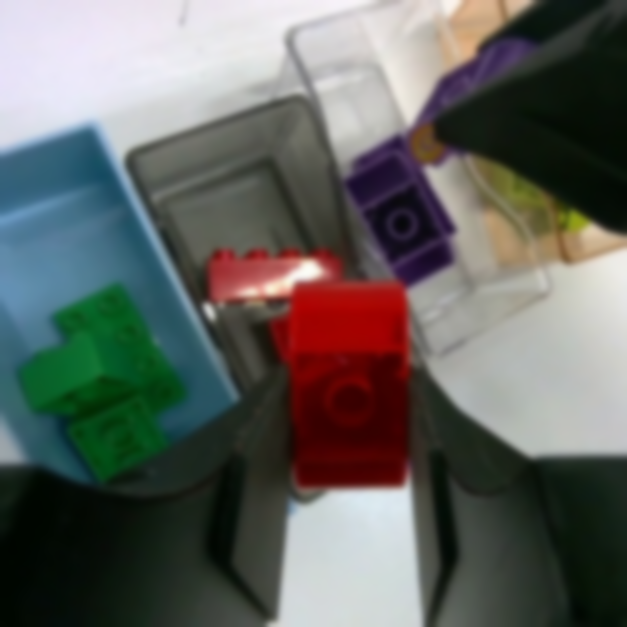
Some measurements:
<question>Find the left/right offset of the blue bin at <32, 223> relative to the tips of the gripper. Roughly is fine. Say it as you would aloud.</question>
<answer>left one hundred fifty-one millimetres</answer>
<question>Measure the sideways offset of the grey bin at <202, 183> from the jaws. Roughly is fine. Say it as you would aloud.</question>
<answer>left eighty-two millimetres</answer>
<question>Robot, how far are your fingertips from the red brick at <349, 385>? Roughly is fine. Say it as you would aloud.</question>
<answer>fourteen millimetres</answer>
